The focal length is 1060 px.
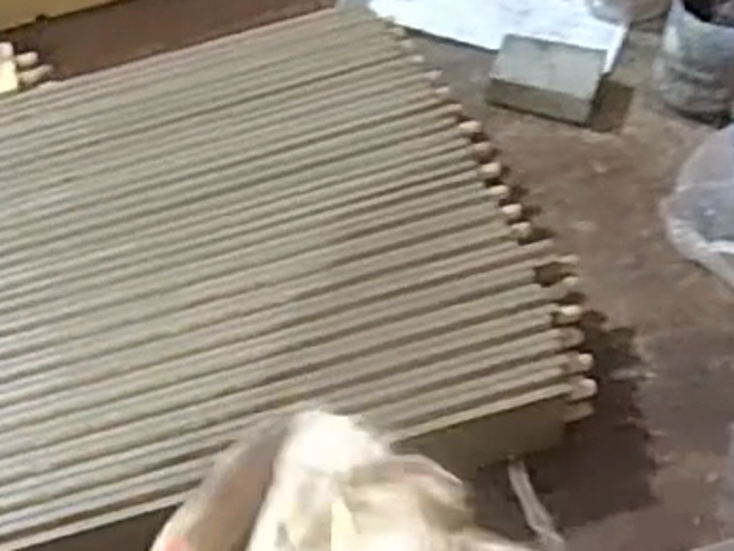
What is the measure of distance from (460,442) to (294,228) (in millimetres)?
157

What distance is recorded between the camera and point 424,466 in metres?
0.269

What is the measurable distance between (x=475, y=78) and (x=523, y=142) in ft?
0.200

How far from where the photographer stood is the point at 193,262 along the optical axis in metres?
0.596

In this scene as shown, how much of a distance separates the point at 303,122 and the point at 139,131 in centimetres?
10.3

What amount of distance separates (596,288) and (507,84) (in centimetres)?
17.4

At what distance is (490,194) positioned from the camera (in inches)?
24.27

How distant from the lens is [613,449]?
22.51 inches

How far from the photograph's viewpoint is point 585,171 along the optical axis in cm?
69.9

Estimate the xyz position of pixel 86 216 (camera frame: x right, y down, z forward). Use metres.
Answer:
(-0.168, -0.035, 0.617)

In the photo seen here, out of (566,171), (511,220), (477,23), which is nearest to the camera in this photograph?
(511,220)

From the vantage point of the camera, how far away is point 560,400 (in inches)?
21.68

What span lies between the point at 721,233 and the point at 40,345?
15.53 inches

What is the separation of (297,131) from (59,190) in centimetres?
15.0

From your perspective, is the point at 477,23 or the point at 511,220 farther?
the point at 477,23

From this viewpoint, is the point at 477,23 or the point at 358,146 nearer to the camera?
the point at 358,146

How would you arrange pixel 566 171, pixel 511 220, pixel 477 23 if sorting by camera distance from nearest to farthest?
pixel 511 220, pixel 566 171, pixel 477 23

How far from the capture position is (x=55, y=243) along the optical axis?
60.7cm

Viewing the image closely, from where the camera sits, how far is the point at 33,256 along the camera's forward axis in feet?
1.973

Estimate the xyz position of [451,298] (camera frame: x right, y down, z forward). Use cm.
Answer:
(4.3, 1.2, 57.8)

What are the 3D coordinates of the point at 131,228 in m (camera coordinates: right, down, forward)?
(-0.139, -0.028, 0.611)

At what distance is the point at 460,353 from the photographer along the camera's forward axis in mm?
558
